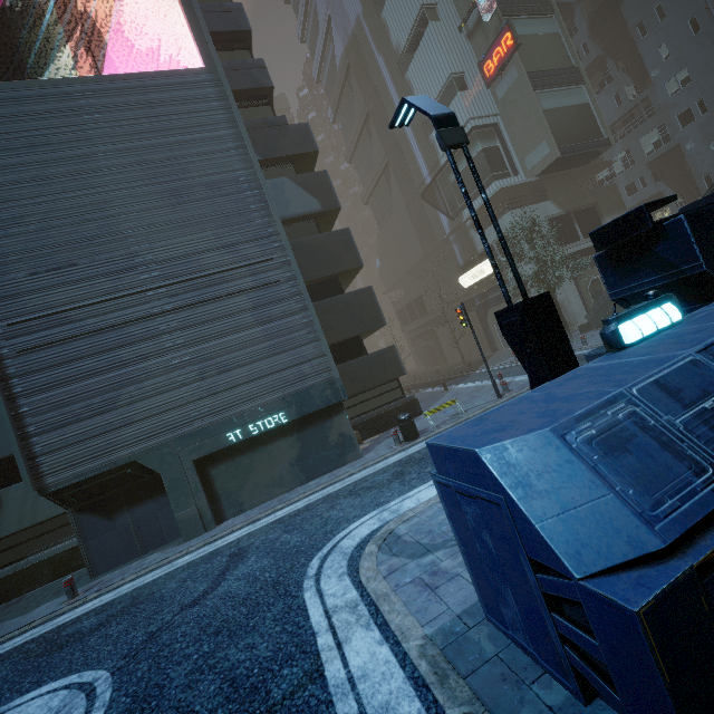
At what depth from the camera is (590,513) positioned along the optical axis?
2.39 metres

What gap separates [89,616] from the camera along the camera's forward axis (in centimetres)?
795

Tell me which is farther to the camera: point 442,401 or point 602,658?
point 442,401

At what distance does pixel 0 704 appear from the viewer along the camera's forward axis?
5.74 meters

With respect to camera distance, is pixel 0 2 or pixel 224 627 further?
pixel 0 2

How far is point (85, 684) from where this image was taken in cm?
540

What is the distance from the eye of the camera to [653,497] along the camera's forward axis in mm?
2379

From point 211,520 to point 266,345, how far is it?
5691mm

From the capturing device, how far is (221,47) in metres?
17.1

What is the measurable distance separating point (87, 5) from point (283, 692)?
37564 millimetres

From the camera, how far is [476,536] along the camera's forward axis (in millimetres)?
3328

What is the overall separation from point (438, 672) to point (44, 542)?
600 inches

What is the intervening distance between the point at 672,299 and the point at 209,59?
16.3 metres

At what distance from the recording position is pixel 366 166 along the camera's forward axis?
44531 millimetres

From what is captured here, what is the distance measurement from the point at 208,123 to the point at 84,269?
667cm

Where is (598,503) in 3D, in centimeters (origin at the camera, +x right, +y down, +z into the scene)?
(162, 99, 240)

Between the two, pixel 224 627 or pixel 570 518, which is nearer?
pixel 570 518

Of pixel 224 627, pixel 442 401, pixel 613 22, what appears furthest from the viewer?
pixel 613 22

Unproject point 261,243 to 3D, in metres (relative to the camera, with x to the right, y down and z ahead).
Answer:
(-3.37, -4.00, 12.62)

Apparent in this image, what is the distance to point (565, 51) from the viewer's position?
27.5 metres

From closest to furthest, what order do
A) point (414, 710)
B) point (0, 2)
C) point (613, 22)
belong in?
point (414, 710), point (0, 2), point (613, 22)

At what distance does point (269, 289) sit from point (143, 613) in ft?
30.3

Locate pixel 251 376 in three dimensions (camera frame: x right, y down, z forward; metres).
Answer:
(-3.50, 0.65, 11.85)
